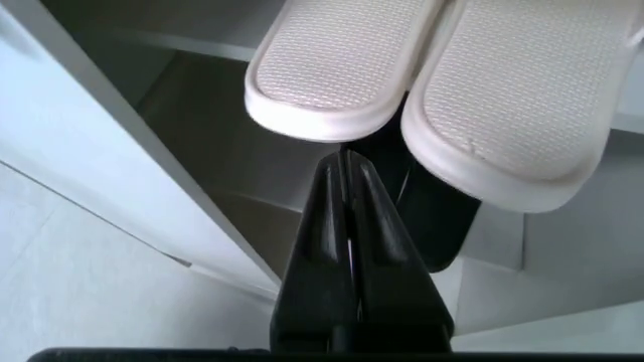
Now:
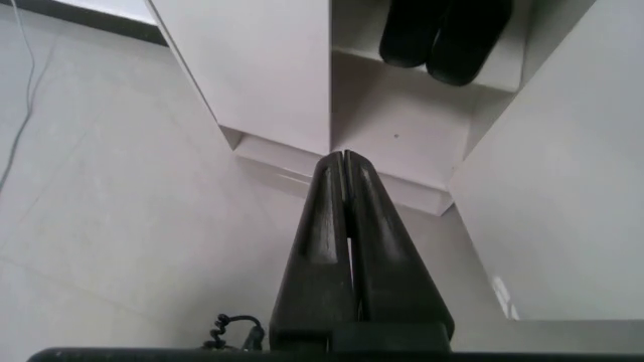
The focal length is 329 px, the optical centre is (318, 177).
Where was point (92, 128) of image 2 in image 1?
[46, 221]
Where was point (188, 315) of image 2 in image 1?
out of view
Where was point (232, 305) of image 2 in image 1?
out of view
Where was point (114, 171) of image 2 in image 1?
[61, 276]
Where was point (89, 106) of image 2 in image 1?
[46, 194]
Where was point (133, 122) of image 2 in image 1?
[90, 214]
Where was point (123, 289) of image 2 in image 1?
out of view
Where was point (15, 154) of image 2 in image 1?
out of view
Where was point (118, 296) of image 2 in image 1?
out of view
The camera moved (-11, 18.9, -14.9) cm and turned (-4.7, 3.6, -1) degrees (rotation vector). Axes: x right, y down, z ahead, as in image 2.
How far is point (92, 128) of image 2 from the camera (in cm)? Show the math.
In image 1: (46, 221)
Lens distortion: small
Corrected for the turn = (46, 221) rotated by (4.7, -3.6, 1) degrees = (11, 190)
Parallax in x = 11 - 92 = -81 px
Pixels from centre = 11 - 318 = -307 px
Depth = (focal length * move right - pixels from centre * move ahead) / parallax = (329 * (-11) - (-307) * (-14.9)) / (-81) = (-3619 - 4574.3) / (-81) = -8193.3 / (-81) = 101.2 cm
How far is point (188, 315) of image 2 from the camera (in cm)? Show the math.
In image 1: out of view, so can't triangulate
Depth by eye ≈ 79.7 cm
